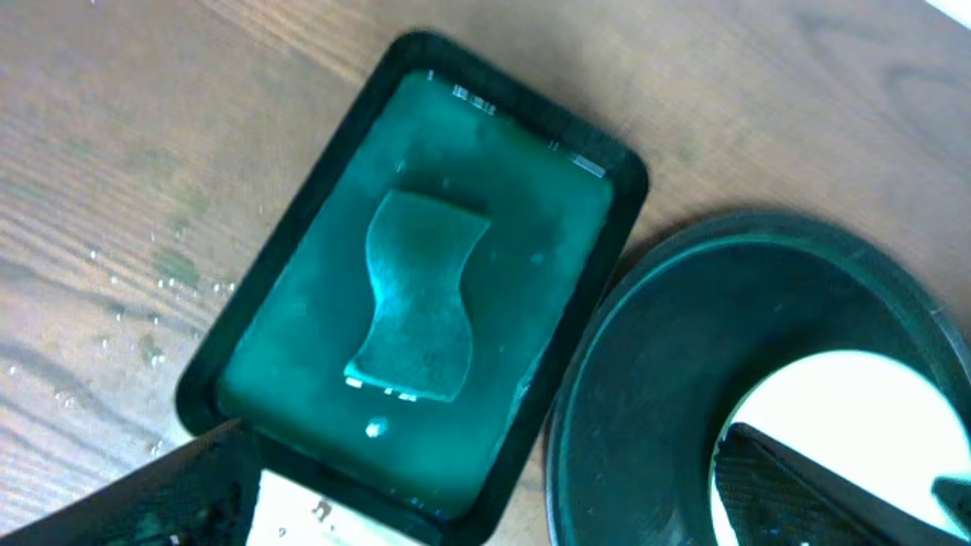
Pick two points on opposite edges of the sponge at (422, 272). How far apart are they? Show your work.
True size ≈ 12.2 cm
Opposite edges: (403, 393), (434, 198)
Apparent size = √((434 - 403)² + (393 - 198)²) = 197 px
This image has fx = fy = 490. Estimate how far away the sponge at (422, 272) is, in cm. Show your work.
Depth = focal length × true size / apparent size = 490 × 12.2 / 197 = 30.3 cm
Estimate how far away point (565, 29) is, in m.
0.369
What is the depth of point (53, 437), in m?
0.270
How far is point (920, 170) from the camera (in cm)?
41.9
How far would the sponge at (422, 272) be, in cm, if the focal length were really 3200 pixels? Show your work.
Depth = focal length × true size / apparent size = 3200 × 12.2 / 197 = 198.2 cm
